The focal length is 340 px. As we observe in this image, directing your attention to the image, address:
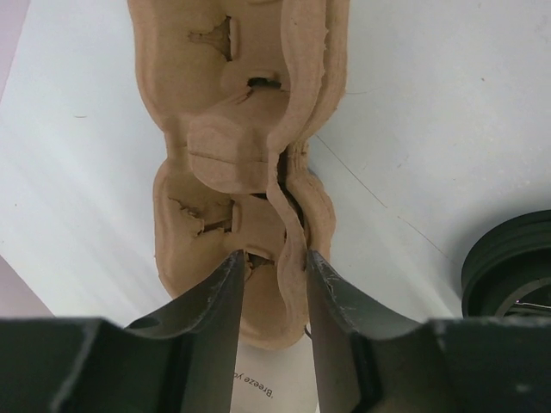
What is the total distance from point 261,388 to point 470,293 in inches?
4.58

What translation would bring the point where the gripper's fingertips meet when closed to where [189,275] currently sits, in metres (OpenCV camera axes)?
(-0.044, 0.015, 0.022)

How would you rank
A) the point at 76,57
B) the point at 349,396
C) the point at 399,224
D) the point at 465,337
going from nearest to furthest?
the point at 465,337 < the point at 349,396 < the point at 399,224 < the point at 76,57

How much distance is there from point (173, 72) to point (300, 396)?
173 mm

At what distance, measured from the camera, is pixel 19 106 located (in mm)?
308

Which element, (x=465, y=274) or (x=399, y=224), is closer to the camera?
(x=465, y=274)

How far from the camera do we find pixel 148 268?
321mm

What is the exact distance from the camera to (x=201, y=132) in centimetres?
13.9

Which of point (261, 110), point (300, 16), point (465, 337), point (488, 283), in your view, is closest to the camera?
point (465, 337)

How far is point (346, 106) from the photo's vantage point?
18.6 cm

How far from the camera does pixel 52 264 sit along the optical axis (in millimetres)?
396

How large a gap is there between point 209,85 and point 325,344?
12.7 centimetres

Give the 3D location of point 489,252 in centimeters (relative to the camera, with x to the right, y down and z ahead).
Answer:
(10.2, 2.0, 16.3)

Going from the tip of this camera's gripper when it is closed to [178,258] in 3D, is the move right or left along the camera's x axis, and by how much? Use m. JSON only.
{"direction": "left", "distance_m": 0.048}

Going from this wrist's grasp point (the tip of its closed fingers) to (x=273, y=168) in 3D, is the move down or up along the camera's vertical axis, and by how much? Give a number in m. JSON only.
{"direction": "up", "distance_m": 0.035}

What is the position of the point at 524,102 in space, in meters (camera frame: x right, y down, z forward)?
(0.113, -0.050, 0.154)

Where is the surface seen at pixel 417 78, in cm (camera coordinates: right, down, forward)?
(6.9, -6.6, 16.8)

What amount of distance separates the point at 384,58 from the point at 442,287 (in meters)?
0.14

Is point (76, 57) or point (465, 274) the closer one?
point (465, 274)

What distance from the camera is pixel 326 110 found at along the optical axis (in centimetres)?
13.1

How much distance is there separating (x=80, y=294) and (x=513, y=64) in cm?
45.2

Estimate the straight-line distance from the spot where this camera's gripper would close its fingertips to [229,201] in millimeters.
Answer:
46

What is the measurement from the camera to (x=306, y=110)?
0.12 metres

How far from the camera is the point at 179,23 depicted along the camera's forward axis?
0.468ft

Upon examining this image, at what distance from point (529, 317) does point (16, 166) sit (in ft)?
1.46

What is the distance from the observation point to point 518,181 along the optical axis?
16.7cm

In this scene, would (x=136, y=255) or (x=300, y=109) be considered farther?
(x=136, y=255)
